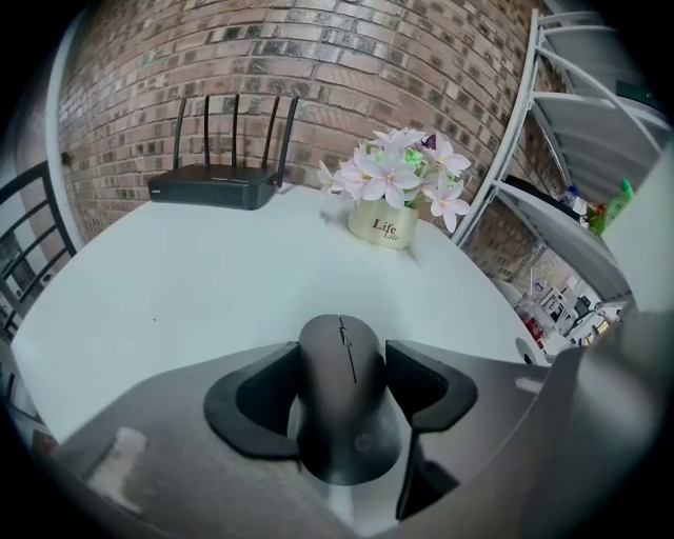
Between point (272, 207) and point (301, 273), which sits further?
point (272, 207)

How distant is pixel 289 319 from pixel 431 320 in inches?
6.22

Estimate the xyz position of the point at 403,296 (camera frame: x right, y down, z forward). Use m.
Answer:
(0.080, 0.039, 0.189)

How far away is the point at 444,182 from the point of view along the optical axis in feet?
0.512

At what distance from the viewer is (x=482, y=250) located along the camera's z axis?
2.194 feet

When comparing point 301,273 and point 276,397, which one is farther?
point 301,273

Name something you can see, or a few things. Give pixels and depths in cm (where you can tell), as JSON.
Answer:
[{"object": "router", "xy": [211, 188], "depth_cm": 21.3}, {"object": "mouse", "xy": [348, 411], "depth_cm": 7.6}, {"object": "flower pot", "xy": [383, 222], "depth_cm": 25.0}, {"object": "bench", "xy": [159, 284]}]

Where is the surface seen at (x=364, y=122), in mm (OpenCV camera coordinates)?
(71, -403, 355)

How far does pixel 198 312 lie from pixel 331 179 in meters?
0.231

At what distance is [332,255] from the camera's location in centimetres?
21.4

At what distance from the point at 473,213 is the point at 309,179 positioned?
23.80 inches

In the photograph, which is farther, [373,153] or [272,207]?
[272,207]

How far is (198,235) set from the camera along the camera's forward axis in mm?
169

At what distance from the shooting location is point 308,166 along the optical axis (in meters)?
0.427

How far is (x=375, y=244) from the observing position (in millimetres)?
274

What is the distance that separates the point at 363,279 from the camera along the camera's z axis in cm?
19.3

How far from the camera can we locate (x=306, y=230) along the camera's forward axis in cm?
24.9

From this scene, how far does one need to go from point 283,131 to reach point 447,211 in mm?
464
